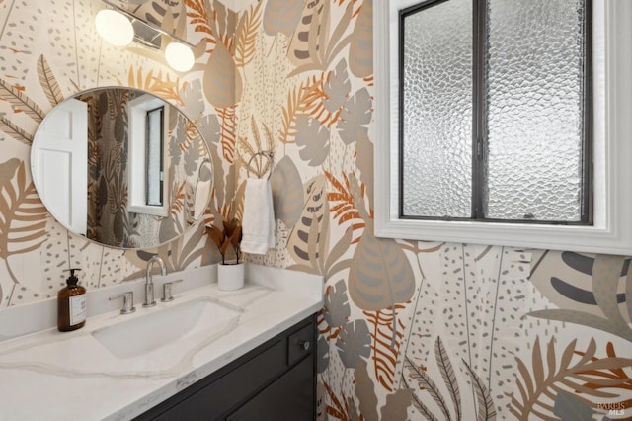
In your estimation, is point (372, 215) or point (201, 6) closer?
point (372, 215)

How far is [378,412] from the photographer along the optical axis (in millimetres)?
1206

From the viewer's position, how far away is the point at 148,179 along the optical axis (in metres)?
1.25

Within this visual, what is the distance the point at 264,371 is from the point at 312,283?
0.45 meters

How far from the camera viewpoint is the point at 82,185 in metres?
1.05

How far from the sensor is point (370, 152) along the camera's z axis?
4.00ft

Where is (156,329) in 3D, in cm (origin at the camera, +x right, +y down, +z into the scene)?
(-64, 48, 113)

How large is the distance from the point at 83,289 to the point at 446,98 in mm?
1562

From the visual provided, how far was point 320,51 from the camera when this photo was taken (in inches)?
52.6

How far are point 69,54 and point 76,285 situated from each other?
82cm

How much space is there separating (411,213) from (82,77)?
1389 mm

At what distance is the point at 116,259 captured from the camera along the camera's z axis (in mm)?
1147

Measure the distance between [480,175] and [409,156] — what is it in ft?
0.94

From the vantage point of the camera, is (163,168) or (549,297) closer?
(549,297)

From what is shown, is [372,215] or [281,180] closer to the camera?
[372,215]

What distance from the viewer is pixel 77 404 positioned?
62 cm

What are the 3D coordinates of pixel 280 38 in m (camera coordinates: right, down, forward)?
(-0.18, -0.89, 1.47)

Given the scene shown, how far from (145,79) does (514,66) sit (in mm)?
1491

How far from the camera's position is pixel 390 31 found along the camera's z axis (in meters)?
1.23

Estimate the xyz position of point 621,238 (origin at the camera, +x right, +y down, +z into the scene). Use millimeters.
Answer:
(886, 82, 818)

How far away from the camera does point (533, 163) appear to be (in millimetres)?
1004
